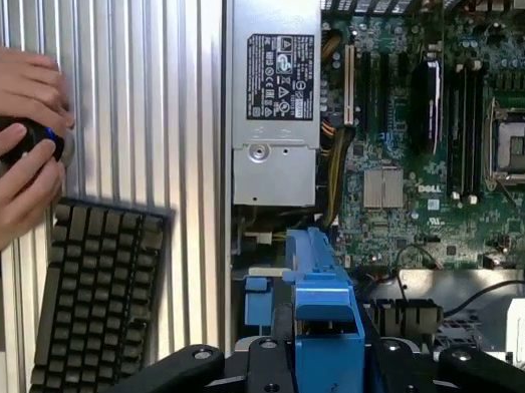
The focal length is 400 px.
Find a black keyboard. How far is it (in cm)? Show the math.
Pixel: (94, 303)
Opposite edges: (41, 312), (148, 329)
Size in pixels = √((148 - 41)² + (329 - 312)²) = 108 px
Real size ≈ 11.9 cm
Depth = focal length × real size / size in pixels = 400 × 11.9 / 108 = 44.1 cm
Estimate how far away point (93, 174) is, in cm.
46.8
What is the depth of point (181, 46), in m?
0.462
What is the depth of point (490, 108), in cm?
44.5
